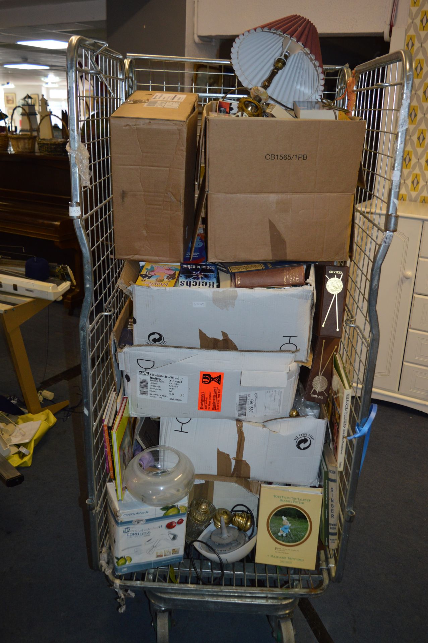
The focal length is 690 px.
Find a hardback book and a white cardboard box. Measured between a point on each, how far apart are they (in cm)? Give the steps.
Hardback book: at (340, 410), depth ≈ 164.6 cm
White cardboard box: at (221, 315), depth ≈ 162.8 cm
Offset across the image ≈ 36.0 cm
Depth offset = 164.6 - 162.8 = 1.8 cm
Distance = sqrt(offset across the image^2 + depth offset^2) = sqrt(36.0^2 + 1.8^2) = 36.0 cm
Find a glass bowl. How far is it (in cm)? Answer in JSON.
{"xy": [160, 476], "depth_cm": 171.2}
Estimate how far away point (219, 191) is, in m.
1.555
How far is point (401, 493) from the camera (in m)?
2.400
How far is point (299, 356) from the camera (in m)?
1.663
